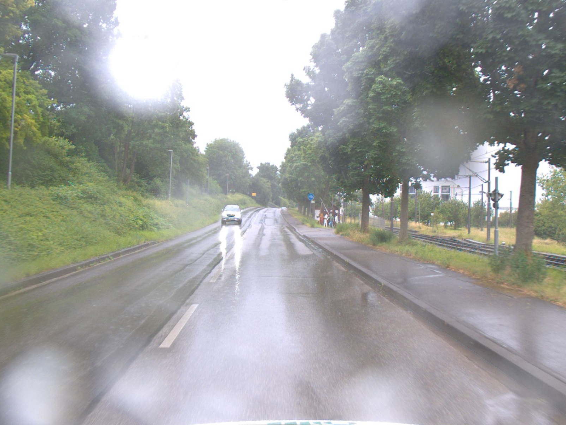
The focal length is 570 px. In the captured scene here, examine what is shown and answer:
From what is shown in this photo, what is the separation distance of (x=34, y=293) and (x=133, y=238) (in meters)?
11.5

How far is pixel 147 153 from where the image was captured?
56.0m

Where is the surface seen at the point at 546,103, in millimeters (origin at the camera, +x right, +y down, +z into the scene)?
(4522, -1780, 9817)

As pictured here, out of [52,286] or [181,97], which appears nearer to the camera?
[52,286]

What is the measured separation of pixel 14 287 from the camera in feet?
34.2

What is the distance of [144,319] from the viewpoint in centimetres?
814

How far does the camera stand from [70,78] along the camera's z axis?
34175 millimetres

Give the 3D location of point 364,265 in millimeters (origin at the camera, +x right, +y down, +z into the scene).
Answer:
(2163, 1339, 15209)

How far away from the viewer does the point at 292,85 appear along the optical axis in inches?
1247

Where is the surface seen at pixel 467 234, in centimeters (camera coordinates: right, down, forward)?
(2152, 242, 6653)

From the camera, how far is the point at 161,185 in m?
66.6

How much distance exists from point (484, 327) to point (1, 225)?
12278 millimetres

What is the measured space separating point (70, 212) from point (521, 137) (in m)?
15.8

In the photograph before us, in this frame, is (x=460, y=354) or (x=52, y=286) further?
(x=52, y=286)

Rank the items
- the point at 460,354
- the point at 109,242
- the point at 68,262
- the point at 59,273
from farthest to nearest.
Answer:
the point at 109,242, the point at 68,262, the point at 59,273, the point at 460,354

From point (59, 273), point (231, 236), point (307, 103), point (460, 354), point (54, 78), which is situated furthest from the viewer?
point (231, 236)

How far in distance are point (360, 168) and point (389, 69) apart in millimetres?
18377

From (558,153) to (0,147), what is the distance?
2963 centimetres

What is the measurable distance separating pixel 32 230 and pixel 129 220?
391 inches

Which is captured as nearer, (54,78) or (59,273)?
(59,273)

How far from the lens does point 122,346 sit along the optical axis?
21.6ft

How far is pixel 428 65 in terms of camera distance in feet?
40.5

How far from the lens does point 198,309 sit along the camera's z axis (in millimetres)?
9189
